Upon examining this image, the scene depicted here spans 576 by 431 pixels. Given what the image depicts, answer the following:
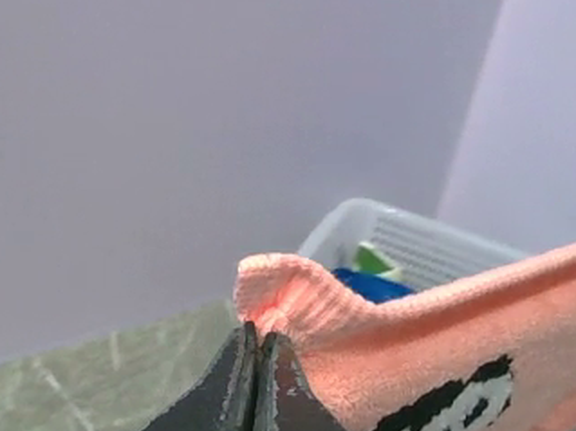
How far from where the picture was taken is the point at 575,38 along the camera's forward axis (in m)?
0.824

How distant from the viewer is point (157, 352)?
2.609ft

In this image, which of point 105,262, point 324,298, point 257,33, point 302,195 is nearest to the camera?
point 324,298

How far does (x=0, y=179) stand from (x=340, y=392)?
1.867ft

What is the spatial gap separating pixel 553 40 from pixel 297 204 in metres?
0.362

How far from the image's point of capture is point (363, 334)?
15.4 centimetres

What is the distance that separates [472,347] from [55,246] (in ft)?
1.996

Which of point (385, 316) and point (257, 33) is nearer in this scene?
point (385, 316)

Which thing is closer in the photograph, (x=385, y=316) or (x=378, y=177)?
(x=385, y=316)

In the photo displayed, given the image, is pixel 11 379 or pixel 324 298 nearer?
pixel 324 298

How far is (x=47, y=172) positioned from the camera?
0.669m

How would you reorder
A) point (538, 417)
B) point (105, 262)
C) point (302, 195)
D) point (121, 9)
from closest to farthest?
point (538, 417) → point (121, 9) → point (105, 262) → point (302, 195)

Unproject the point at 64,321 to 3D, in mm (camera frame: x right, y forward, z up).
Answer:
(-247, 774, -118)

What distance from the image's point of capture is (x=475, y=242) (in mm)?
896

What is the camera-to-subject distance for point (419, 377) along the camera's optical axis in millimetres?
167

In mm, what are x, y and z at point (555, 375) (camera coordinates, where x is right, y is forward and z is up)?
(84, 218, -51)

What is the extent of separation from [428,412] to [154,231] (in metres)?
0.631

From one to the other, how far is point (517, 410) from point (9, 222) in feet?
1.879

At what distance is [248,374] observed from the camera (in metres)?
0.115

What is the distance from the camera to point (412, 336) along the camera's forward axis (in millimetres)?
165

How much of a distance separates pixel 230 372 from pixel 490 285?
0.300 feet

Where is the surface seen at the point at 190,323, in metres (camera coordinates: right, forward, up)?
(-0.117, 0.843, -0.131)

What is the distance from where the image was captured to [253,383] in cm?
11.4
